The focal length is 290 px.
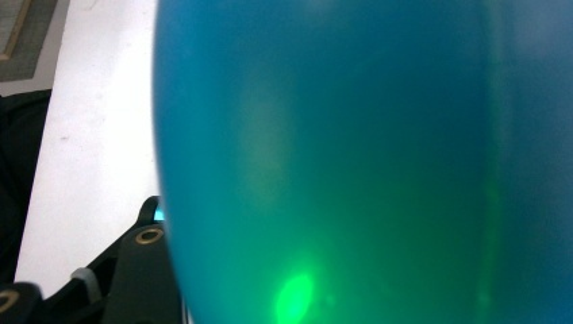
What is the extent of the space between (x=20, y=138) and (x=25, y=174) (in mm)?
44

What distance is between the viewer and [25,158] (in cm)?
32.6

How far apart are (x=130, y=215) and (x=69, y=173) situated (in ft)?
0.20

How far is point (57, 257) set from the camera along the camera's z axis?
17.7cm

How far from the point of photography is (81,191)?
197 millimetres

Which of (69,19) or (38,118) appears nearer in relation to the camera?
(69,19)

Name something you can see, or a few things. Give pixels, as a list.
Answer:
- bottle [352, 162]

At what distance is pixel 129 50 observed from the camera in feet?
0.85

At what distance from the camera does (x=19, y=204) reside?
12.16 inches

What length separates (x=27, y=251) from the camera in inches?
7.05

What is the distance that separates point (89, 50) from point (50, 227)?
162 mm

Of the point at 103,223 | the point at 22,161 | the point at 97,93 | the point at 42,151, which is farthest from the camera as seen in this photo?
the point at 22,161

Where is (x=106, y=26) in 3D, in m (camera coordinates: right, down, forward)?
(-0.170, -0.128, 0.275)

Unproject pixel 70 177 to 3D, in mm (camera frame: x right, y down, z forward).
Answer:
(-149, 11, 202)

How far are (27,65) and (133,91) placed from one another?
1444 mm

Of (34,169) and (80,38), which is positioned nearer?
(80,38)

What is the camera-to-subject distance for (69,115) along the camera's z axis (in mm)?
228

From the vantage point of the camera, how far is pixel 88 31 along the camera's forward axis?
272mm
